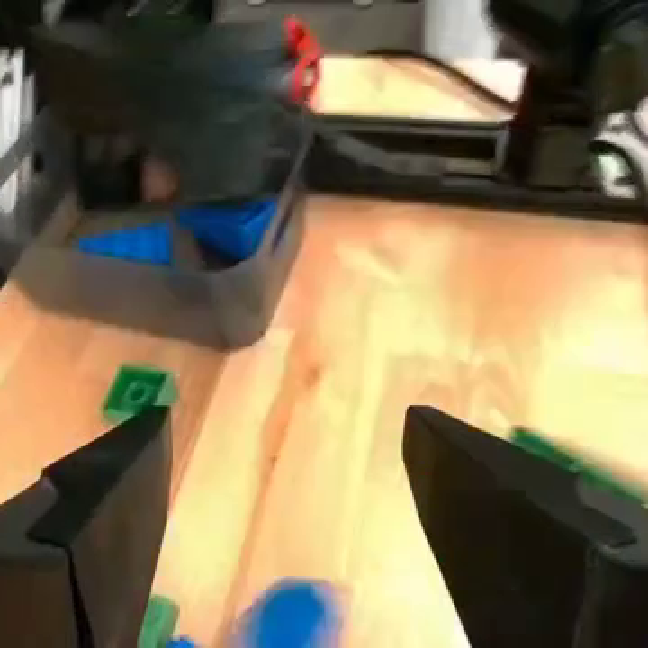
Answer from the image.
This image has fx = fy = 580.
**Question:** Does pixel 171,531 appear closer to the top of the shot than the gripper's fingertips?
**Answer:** No.

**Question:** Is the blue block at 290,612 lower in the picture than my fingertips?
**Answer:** Yes.

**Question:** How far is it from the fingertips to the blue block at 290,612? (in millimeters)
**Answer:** 191 mm in a straight line.

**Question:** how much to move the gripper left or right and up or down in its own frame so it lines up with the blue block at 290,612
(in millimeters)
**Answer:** It's 12 mm to the right and 159 mm down in the gripper's frame.

